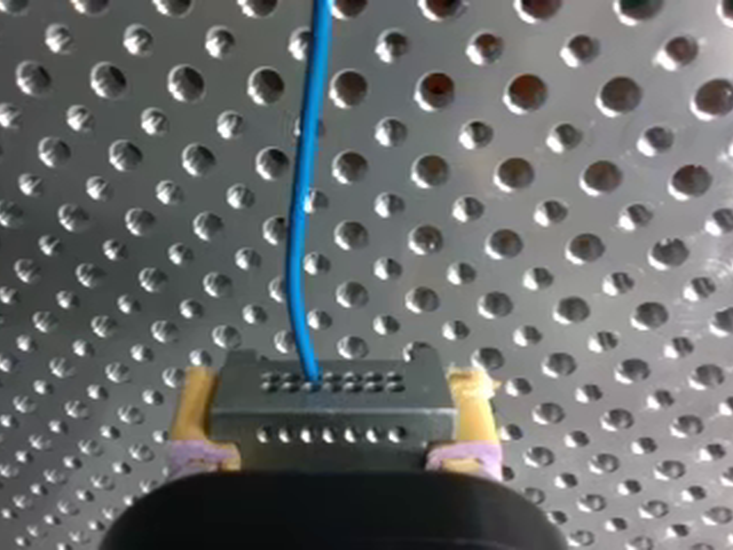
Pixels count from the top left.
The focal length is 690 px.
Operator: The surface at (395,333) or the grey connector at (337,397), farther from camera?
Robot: surface at (395,333)
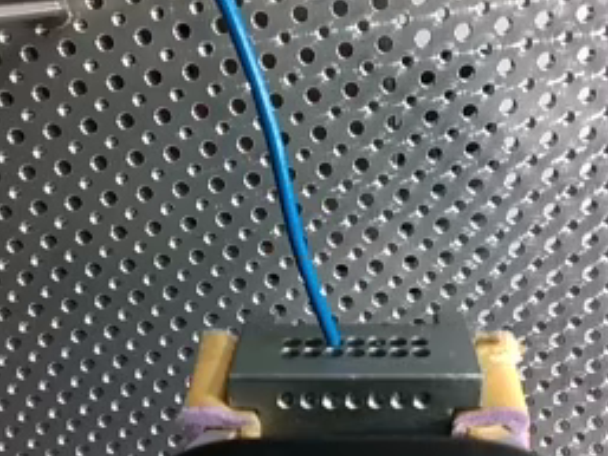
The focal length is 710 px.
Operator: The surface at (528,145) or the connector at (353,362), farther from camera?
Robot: surface at (528,145)
